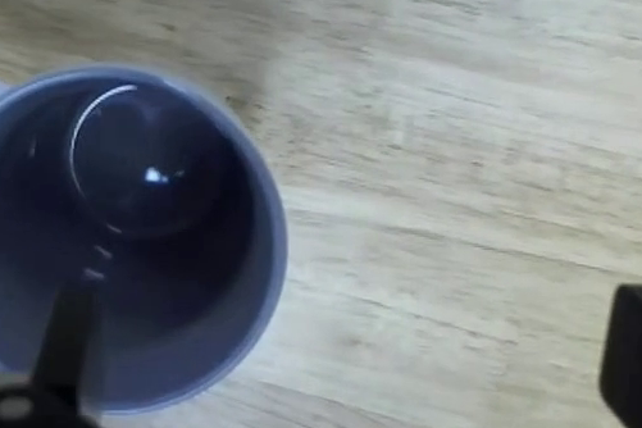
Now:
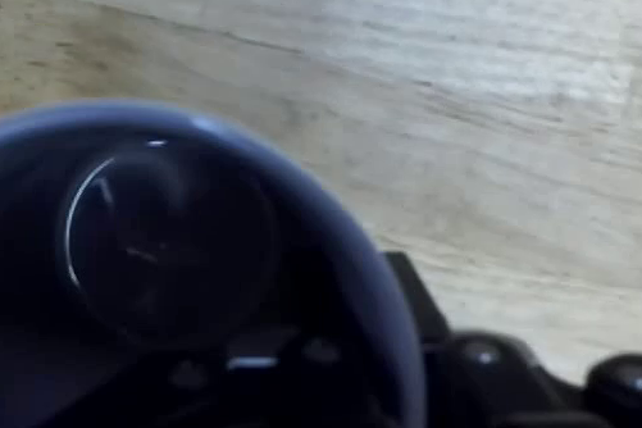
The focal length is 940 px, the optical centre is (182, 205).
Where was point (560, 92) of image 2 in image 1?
out of view
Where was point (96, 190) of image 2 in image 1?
out of view
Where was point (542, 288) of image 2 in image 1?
out of view
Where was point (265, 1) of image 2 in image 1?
out of view
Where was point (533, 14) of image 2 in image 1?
out of view
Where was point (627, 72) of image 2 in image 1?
out of view
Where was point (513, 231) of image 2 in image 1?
out of view
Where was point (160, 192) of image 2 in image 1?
out of view
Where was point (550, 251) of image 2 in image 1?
out of view
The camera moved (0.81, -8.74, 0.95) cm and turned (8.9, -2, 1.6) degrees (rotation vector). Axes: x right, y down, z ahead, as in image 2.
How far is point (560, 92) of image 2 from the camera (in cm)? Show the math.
In image 1: out of view, so can't triangulate
Depth ~ 31.3 cm
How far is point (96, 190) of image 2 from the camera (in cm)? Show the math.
In image 1: out of view, so can't triangulate
Depth ~ 24.0 cm
